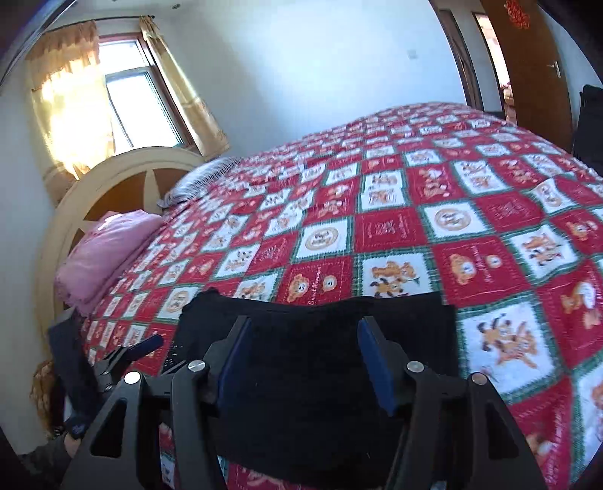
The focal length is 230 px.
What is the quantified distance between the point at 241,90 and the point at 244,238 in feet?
7.427

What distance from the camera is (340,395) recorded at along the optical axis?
0.444 ft

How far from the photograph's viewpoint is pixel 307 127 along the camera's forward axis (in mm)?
2048

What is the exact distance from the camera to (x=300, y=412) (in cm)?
13.5

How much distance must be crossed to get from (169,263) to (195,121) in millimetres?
1654

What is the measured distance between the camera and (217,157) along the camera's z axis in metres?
1.742

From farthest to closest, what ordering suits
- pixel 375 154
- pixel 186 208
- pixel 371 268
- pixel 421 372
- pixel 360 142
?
1. pixel 186 208
2. pixel 360 142
3. pixel 375 154
4. pixel 371 268
5. pixel 421 372

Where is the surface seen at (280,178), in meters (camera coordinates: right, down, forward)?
(-0.071, -0.250, 0.689)

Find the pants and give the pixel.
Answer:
[320,332]

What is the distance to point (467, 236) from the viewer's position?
0.226 m

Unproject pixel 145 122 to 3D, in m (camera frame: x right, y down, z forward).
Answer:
(-1.272, -1.102, 1.291)

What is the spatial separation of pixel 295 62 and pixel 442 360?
2.438 metres

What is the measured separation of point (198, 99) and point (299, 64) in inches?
39.06

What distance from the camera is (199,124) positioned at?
5.172 ft

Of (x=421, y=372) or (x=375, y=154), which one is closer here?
(x=421, y=372)

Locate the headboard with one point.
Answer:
(108, 181)

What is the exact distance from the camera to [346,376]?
144mm

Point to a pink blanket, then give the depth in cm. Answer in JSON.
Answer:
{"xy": [105, 253], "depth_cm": 64.6}

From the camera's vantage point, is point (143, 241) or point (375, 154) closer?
point (375, 154)

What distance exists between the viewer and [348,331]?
0.571 feet
